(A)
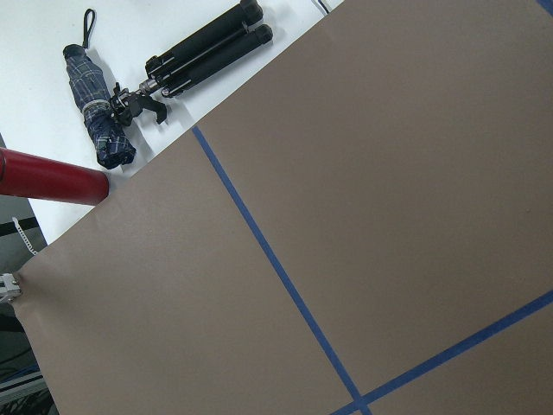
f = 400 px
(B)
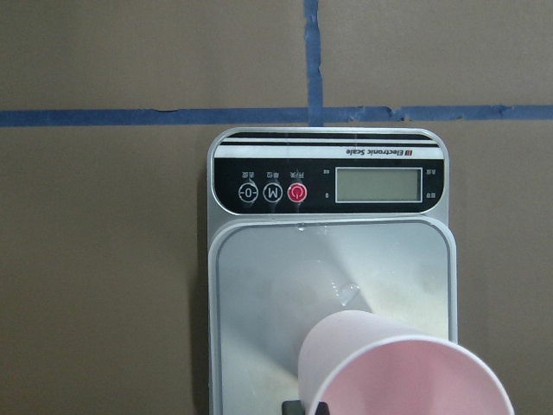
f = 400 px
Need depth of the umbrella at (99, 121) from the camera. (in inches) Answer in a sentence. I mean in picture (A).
The umbrella at (99, 121) lies at roughly 26.1 inches from the camera.
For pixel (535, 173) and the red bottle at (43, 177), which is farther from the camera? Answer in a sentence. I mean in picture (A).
Comparing how far pixel (535, 173) and the red bottle at (43, 177) are from the camera, the farther is the red bottle at (43, 177).
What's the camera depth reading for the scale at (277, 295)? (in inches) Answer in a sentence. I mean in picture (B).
The distance between the camera and the scale at (277, 295) comes out to 8.9 inches.
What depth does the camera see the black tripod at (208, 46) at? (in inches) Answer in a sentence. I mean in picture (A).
Looking through the camera, the black tripod at (208, 46) is about 24.4 inches away.
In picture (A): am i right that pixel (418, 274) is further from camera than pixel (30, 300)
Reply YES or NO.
NO
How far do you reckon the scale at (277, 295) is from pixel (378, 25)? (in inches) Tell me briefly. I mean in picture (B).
From the scale at (277, 295) to pixel (378, 25) it is 7.3 inches.
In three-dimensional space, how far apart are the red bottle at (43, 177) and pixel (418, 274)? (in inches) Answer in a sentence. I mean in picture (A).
Measured in 3D, the distance from the red bottle at (43, 177) to pixel (418, 274) is 20.8 inches.
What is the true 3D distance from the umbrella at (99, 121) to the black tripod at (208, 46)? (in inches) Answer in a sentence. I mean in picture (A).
The estimated distance from the black tripod at (208, 46) to the umbrella at (99, 121) is 8.7 inches.
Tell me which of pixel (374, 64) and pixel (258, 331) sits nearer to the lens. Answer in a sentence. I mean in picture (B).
Between pixel (374, 64) and pixel (258, 331), the one more in the foreground is pixel (258, 331).
